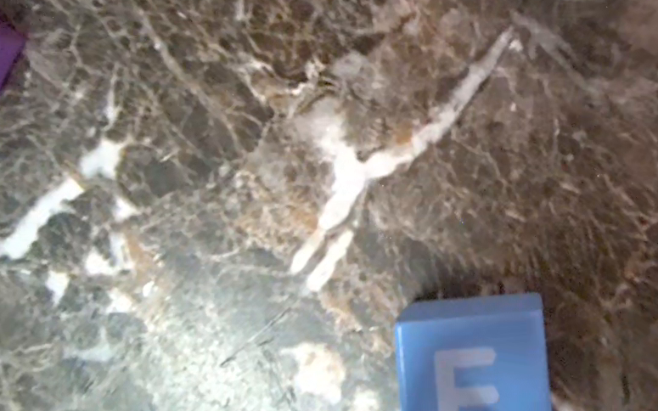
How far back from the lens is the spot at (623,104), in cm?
about 11.0 cm
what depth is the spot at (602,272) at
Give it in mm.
about 115 mm
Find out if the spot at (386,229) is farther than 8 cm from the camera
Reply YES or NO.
YES
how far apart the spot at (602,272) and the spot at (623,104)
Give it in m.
about 0.034 m
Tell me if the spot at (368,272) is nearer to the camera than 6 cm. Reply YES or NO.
NO
